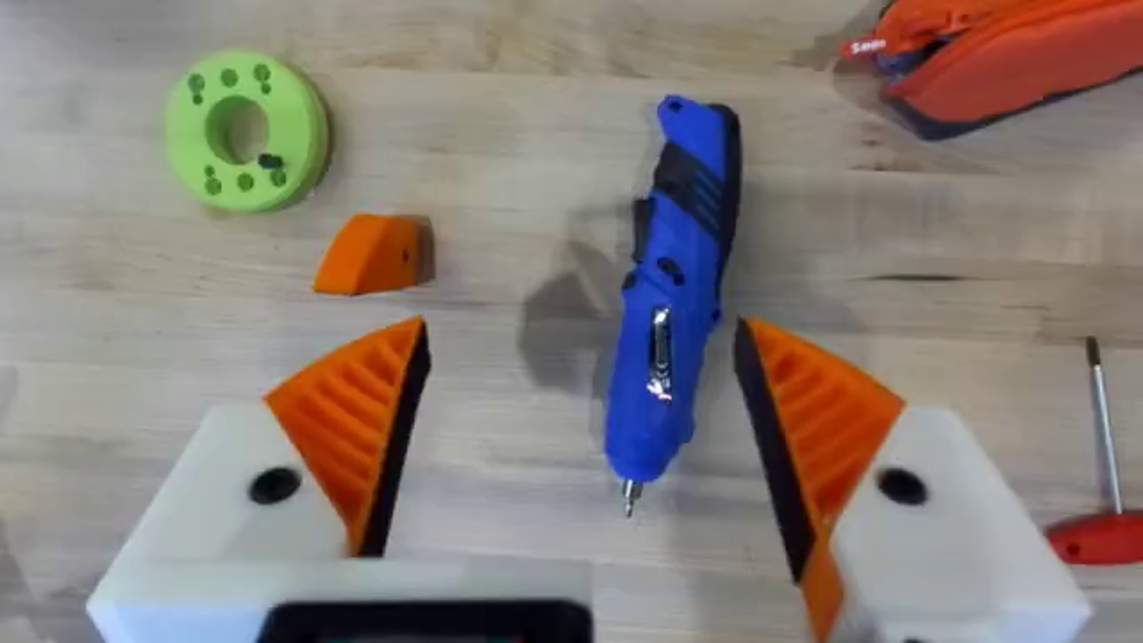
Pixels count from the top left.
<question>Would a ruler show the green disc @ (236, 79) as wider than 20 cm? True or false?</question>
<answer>False</answer>
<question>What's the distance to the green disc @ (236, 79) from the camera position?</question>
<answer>37.0 cm from the camera.</answer>
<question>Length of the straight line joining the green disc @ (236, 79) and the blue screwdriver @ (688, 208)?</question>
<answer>Straight line: 26.4 cm.</answer>
